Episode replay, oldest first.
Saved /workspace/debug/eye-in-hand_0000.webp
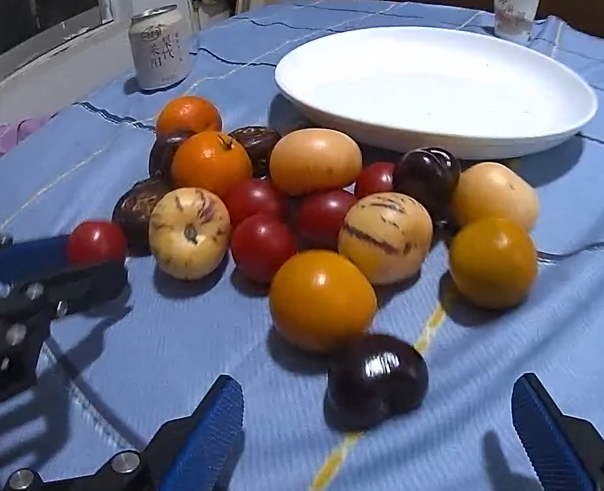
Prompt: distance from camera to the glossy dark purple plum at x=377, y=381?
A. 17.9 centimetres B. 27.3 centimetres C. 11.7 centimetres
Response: C. 11.7 centimetres

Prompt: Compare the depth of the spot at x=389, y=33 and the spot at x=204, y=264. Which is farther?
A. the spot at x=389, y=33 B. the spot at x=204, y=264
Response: A. the spot at x=389, y=33

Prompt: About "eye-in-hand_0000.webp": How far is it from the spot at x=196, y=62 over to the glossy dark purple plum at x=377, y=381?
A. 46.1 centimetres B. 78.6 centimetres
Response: A. 46.1 centimetres

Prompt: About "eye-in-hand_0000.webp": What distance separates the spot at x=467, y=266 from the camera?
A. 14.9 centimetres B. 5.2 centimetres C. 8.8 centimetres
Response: A. 14.9 centimetres

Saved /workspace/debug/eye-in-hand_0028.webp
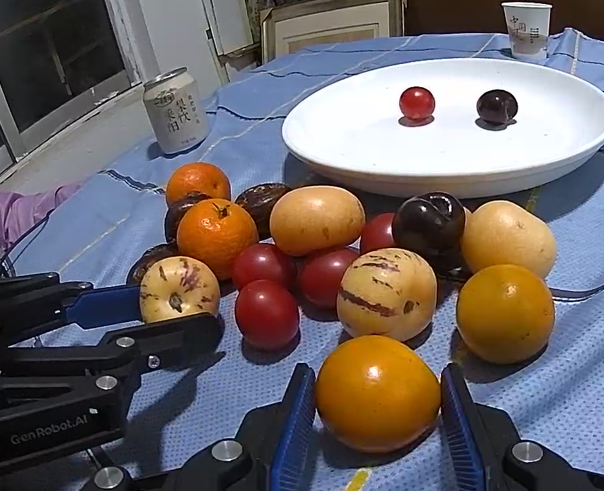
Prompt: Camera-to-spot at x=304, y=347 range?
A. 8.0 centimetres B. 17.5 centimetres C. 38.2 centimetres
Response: B. 17.5 centimetres

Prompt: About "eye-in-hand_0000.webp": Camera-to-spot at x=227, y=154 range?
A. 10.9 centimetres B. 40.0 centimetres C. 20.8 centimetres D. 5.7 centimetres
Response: C. 20.8 centimetres

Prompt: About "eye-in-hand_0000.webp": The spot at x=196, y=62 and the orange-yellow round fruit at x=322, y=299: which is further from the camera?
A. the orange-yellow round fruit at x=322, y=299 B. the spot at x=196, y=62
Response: B. the spot at x=196, y=62

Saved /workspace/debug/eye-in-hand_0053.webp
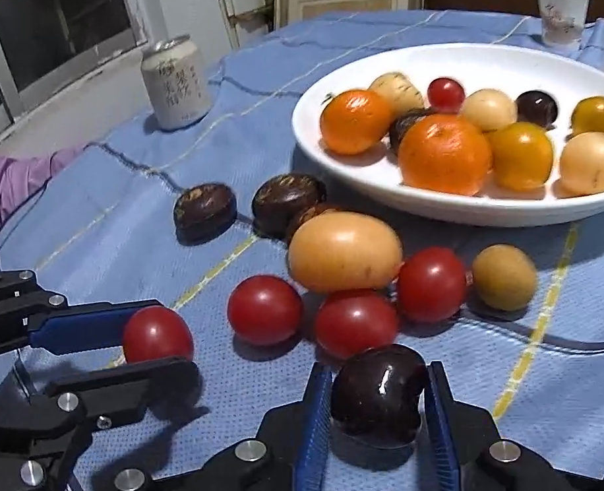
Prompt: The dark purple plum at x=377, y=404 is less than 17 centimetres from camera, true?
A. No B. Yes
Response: B. Yes

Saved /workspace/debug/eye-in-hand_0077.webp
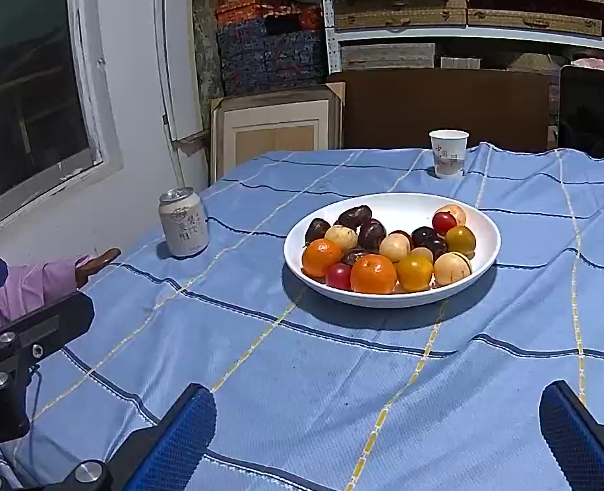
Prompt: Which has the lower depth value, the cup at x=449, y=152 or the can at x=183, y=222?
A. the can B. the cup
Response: A. the can

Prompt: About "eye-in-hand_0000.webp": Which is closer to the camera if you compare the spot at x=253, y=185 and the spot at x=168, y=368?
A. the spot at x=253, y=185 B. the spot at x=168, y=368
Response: B. the spot at x=168, y=368

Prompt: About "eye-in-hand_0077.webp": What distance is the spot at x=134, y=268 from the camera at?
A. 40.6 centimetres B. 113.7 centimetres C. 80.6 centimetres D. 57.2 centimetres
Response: D. 57.2 centimetres

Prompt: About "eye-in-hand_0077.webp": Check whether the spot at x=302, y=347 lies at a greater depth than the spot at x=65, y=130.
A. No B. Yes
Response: A. No

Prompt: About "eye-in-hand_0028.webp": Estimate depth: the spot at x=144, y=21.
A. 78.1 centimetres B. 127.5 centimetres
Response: B. 127.5 centimetres

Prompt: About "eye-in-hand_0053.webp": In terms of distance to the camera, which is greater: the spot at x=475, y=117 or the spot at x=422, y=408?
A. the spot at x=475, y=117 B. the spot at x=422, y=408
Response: A. the spot at x=475, y=117

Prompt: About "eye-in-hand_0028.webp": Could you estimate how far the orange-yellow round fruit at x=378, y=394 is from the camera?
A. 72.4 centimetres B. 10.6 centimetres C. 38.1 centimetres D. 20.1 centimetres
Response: B. 10.6 centimetres

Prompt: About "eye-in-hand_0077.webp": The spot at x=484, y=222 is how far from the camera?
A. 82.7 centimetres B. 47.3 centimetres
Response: B. 47.3 centimetres

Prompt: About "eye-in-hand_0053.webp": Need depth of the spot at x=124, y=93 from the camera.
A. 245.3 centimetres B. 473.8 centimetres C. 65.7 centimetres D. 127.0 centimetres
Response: D. 127.0 centimetres

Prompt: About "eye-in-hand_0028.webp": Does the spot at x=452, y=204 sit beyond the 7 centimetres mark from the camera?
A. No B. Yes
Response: B. Yes

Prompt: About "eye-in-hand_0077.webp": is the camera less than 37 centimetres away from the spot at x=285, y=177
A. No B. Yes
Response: A. No

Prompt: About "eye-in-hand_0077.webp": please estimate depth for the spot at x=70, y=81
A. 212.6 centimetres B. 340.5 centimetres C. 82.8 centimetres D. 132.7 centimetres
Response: D. 132.7 centimetres

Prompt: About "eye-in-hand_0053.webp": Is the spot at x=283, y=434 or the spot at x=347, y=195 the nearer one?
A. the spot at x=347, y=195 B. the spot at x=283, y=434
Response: B. the spot at x=283, y=434

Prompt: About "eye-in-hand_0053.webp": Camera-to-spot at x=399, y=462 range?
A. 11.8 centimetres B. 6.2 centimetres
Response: A. 11.8 centimetres

